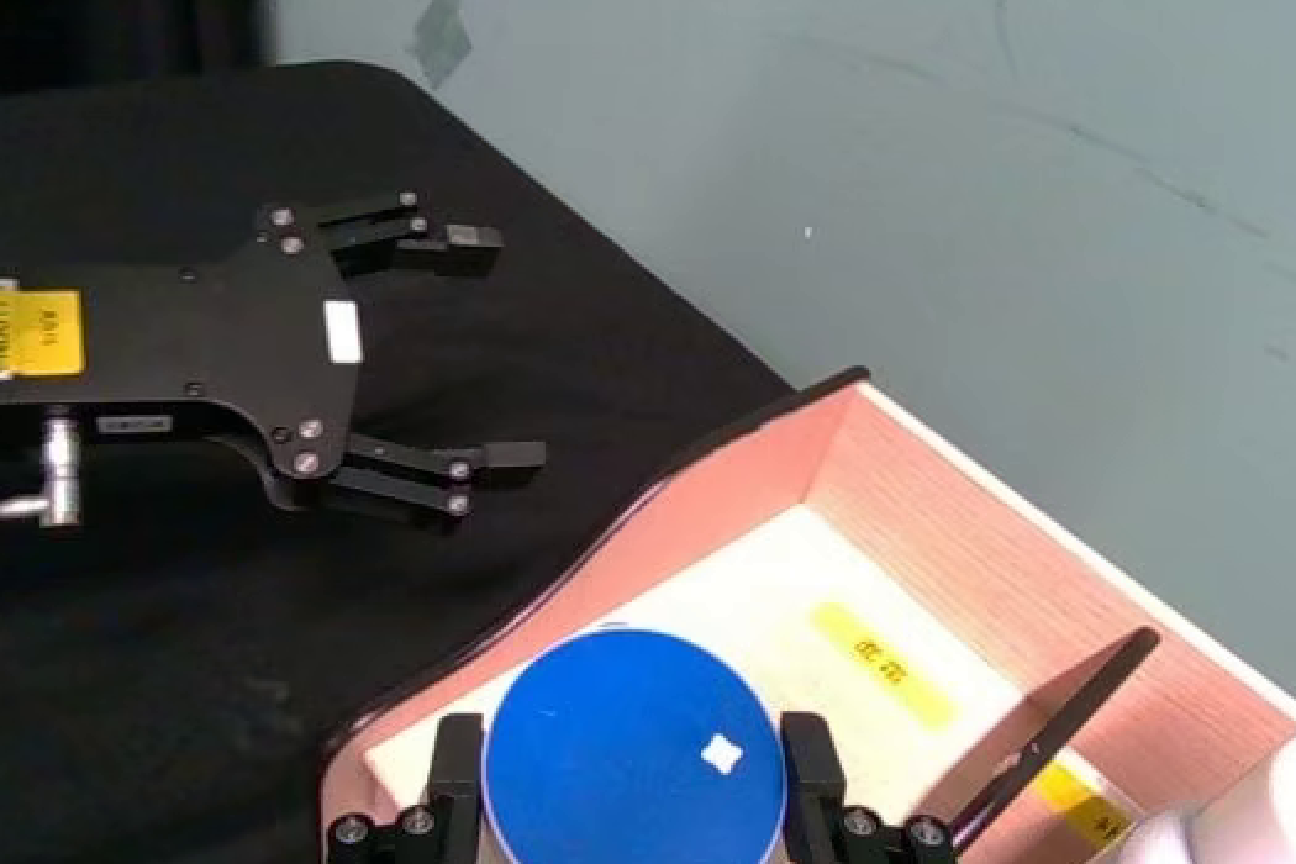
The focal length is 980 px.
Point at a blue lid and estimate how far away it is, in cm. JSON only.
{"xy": [633, 766], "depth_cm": 15.1}
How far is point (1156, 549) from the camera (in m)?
0.411
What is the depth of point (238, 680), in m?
0.341
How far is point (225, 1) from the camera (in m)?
0.795
